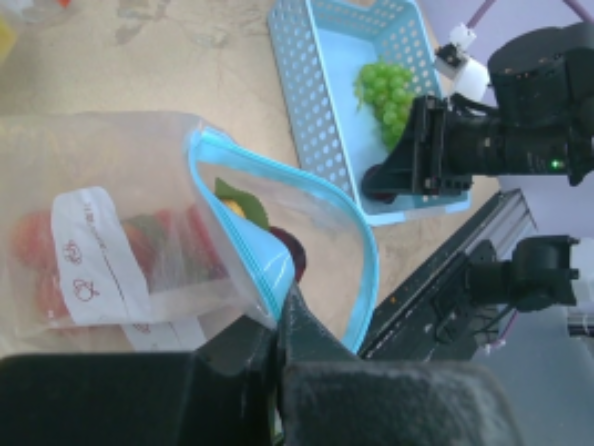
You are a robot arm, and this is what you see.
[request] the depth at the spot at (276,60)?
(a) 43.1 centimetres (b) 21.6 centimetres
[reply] a
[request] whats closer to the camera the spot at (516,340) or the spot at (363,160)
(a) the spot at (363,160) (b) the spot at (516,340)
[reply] a
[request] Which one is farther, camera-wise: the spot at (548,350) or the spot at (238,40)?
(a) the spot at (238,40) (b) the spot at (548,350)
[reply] b
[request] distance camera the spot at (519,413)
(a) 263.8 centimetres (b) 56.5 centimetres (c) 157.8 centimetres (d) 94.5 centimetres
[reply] b
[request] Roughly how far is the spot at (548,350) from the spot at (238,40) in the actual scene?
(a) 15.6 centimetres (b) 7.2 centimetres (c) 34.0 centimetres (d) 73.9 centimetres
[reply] d
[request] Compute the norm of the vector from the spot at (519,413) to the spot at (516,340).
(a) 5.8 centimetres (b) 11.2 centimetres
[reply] b
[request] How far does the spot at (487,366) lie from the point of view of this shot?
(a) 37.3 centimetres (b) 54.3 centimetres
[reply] b
